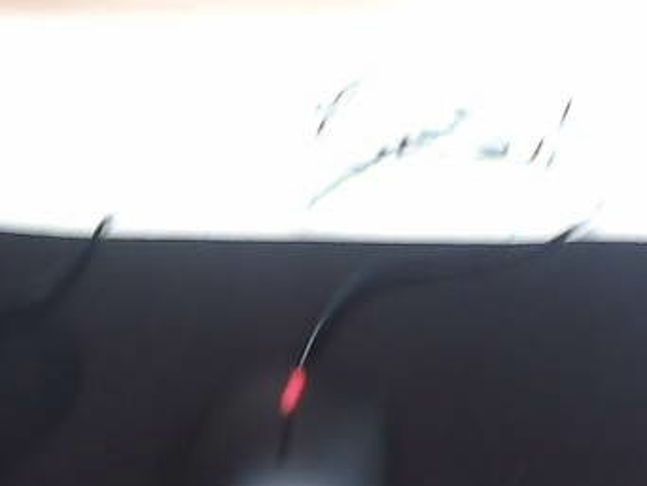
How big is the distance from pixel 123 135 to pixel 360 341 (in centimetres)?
21.6

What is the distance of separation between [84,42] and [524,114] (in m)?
0.294

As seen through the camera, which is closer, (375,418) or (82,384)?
(375,418)

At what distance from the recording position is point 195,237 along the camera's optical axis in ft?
1.244

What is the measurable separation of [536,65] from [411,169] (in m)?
0.145

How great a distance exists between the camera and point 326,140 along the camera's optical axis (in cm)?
45.8

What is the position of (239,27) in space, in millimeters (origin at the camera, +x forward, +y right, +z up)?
(593, -57, 146)

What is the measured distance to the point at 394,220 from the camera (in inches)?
15.53

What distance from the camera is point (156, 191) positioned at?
1.378 ft

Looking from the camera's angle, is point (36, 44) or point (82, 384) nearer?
point (82, 384)

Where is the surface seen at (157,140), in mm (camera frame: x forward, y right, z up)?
(463, -89, 55)

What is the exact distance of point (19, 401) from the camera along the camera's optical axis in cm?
29.6

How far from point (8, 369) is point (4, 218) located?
115mm

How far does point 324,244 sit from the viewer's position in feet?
1.223

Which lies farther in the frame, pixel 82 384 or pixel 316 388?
pixel 82 384

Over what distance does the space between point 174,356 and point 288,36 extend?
1.040ft

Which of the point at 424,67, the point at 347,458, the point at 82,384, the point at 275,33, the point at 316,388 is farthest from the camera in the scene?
the point at 275,33

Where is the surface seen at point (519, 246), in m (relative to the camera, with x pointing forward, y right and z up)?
(0.369, 0.083, -0.002)

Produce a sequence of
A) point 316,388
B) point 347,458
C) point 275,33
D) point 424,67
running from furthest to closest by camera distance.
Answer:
point 275,33 → point 424,67 → point 316,388 → point 347,458

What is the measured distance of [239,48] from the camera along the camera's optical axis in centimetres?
56.3

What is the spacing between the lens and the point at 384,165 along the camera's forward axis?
17.15 inches

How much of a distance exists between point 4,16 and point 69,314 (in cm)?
36.8

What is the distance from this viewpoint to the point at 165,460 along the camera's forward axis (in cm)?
27.3
